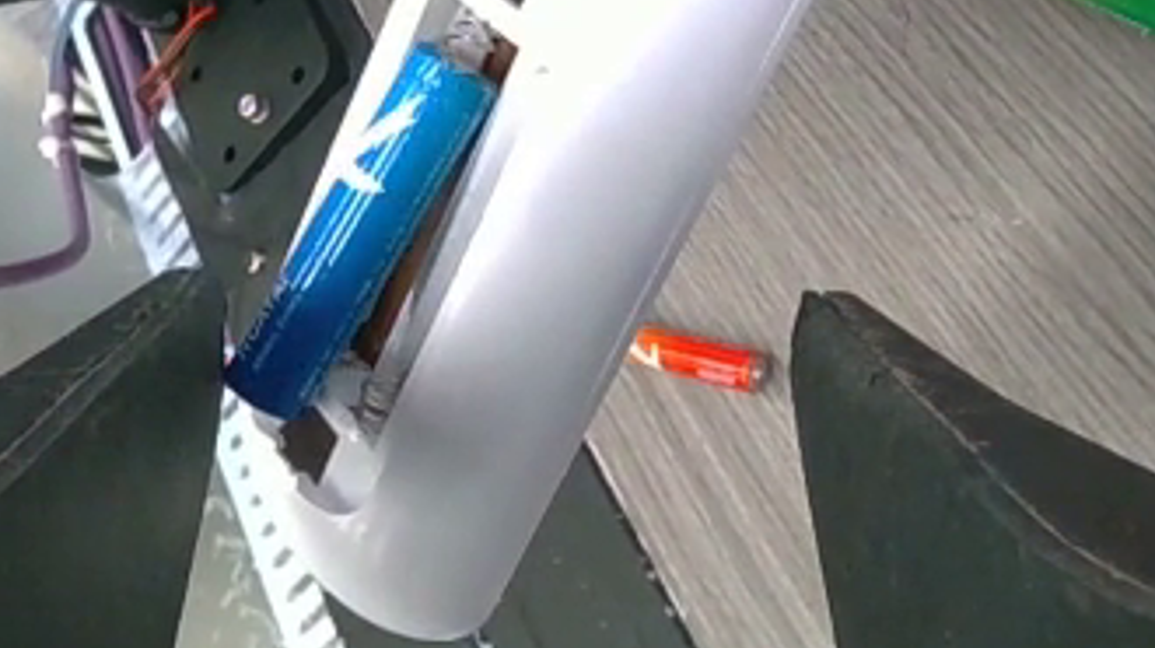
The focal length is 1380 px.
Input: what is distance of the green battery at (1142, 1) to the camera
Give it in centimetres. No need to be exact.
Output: 29 centimetres
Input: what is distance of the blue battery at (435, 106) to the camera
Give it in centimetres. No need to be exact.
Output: 14 centimetres
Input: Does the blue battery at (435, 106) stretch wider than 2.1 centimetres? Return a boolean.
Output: false
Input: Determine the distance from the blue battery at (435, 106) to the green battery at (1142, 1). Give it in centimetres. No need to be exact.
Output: 20 centimetres
